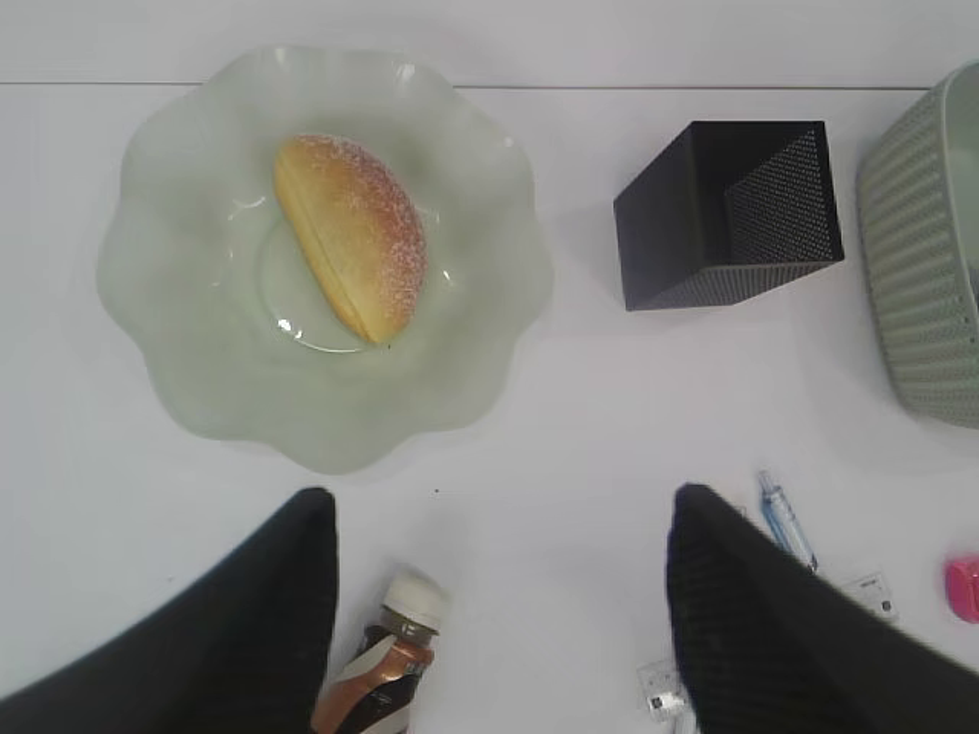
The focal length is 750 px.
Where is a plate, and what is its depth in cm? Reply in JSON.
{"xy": [201, 383], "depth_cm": 36.8}
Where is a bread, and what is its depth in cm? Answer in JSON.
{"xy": [354, 231], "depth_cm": 37.0}
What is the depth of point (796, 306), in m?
0.479
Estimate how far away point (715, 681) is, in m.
0.100
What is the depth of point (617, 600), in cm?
42.7
